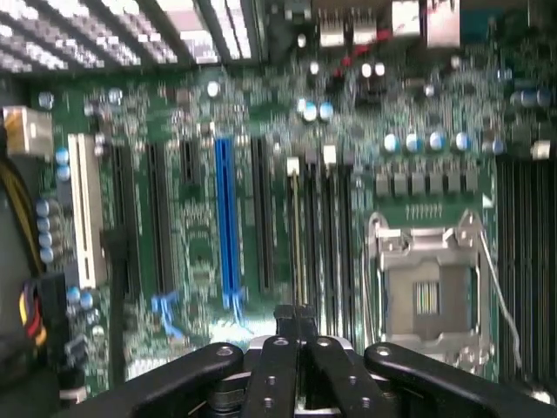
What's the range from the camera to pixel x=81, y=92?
Approximately 20.4 centimeters.
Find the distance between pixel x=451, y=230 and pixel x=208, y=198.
Approximately 14.6 centimeters.
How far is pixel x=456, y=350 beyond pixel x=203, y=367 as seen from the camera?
Approximately 11.4 centimeters.
